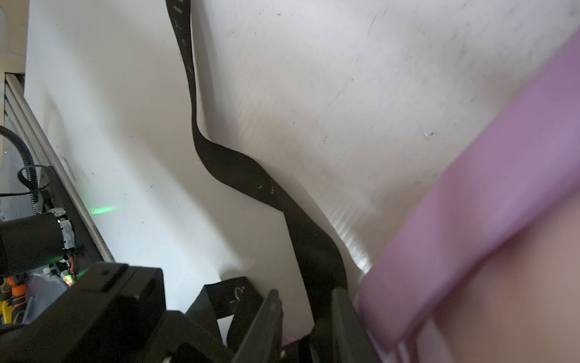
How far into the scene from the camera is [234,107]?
0.17 meters

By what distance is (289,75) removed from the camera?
0.456 ft

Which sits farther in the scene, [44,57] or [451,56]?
[44,57]

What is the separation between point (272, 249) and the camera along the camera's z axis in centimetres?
17.2

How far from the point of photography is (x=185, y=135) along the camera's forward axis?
8.06 inches

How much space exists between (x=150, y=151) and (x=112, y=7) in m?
0.14

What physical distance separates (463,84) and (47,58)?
498 mm

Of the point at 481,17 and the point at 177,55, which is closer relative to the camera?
the point at 481,17

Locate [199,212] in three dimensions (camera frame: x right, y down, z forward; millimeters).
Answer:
(-76, 24, 212)

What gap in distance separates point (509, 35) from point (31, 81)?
58.9 cm

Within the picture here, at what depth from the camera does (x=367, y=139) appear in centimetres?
12.1

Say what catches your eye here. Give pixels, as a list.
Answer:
- ribbon (238, 169)
- lilac paper (512, 180)

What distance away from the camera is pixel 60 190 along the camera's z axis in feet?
1.20

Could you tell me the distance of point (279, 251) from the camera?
0.17 m

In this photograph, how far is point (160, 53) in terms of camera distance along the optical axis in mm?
206

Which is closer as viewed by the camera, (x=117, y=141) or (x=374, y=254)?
(x=374, y=254)

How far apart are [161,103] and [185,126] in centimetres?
3.6

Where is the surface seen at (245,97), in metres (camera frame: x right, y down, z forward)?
(-0.029, -0.053, 0.160)
